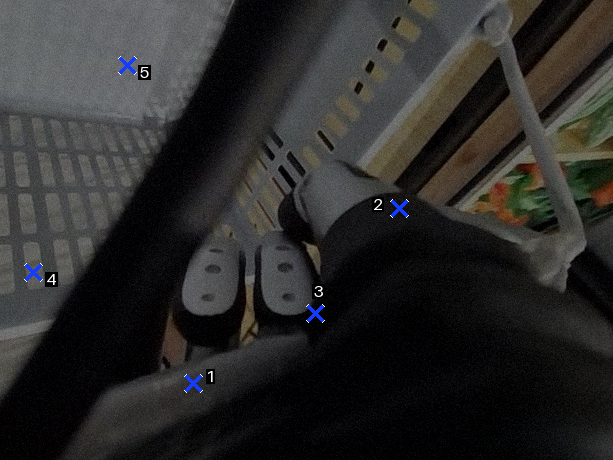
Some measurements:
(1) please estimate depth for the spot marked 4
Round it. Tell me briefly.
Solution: The camera is separated from the spot marked 4 by 21 centimeters.
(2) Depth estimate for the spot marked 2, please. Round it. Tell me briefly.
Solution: The camera sees the spot marked 2 at a depth of 9 centimeters.
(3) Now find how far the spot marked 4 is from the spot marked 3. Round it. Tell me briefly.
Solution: Going straight from the spot marked 3 to the spot marked 4 covers 21 centimeters.
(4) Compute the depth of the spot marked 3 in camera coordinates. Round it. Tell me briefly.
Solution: The range from the camera to the spot marked 3 is 8 centimeters.
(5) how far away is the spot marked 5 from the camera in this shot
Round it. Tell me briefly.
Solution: The spot marked 5 appears at a camera distance of 30 centimeters.
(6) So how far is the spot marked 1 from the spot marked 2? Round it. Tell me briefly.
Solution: The estimated distance from the spot marked 2 to the spot marked 1 is 6 centimeters.
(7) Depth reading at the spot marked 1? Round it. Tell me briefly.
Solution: Looking through the camera, the spot marked 1 is about 6 centimeters away.
